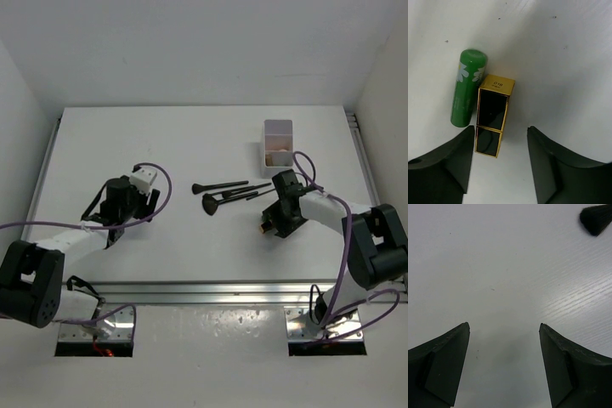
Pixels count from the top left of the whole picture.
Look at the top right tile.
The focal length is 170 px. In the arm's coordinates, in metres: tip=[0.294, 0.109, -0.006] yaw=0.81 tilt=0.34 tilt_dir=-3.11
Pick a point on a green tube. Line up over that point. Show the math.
Green tube: pixel (467, 87)
Where the gripper would land: (501, 128)
Offset right in the picture ≈ -0.022 m
Offset up in the picture ≈ 0.042 m
Picture right, in the arm's axes = (cos(yaw), sin(yaw)) = (cos(0.81), sin(0.81)) = (0.689, 0.724)
Picture up, in the arm's axes = (-sin(yaw), cos(yaw)) = (-0.724, 0.689)
Move = offset right × picture right + offset up × picture up = -0.022 × (0.689, 0.724) + 0.042 × (-0.724, 0.689) = (-0.046, 0.013) m
Goal = tip + move = (0.294, 0.109) + (-0.046, 0.013) = (0.248, 0.122) m
Length of the move = √((-0.046)² + 0.013²) = 0.048 m
Lined up already (within 0.02 m)? 0.048 ≥ 0.02, so no
